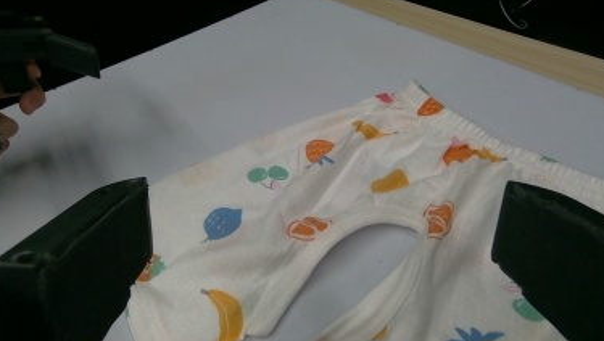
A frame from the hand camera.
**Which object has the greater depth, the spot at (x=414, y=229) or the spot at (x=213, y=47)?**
The spot at (x=213, y=47)

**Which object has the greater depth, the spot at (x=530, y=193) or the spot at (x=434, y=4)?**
The spot at (x=434, y=4)

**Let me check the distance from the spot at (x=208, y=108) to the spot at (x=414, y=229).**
About 0.230 metres

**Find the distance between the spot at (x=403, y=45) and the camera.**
About 0.390 metres

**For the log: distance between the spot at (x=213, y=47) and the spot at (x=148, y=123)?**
About 0.153 metres

